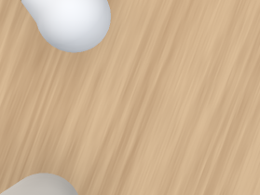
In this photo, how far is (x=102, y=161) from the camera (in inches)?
12.29

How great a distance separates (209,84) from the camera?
1.007ft

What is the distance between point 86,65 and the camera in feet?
1.00

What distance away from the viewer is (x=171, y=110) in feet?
1.01

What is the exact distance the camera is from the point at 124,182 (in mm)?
313

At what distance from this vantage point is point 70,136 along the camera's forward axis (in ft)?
1.02

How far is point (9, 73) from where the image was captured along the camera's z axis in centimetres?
30.7

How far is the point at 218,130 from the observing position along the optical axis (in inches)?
12.19
